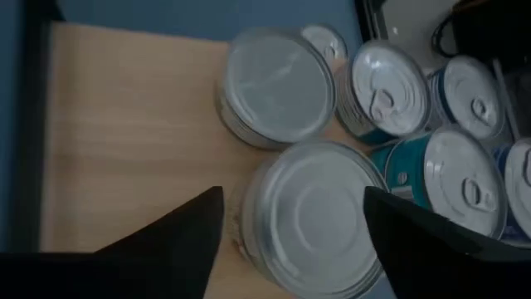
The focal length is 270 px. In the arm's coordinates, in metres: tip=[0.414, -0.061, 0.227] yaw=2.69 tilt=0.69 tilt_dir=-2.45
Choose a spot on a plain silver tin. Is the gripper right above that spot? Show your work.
Plain silver tin: pixel (311, 218)
Spot straight below the gripper: (268, 201)
Error right in the image: about 0.021 m
Error up in the image: about -0.007 m
Image right, in the arm's axes = (cos(yaw), sin(yaw)) = (cos(2.69), sin(2.69)) = (-0.900, 0.436)
Image up, in the arm's axes = (-sin(yaw), cos(yaw)) = (-0.436, -0.900)
Move = error right * image right + error up * image up = 0.021 * (-0.900, 0.436) + (-0.007) * (-0.436, -0.900) = (-0.016, 0.015) m
New position = tip + move = (0.414, -0.061) + (-0.016, 0.015) = (0.398, -0.046) m
Length of the move = sqrt((-0.016)^2 + 0.015^2) = 0.022 m
Lined up (within 0.02 m)? 0.022 >= 0.02, so no
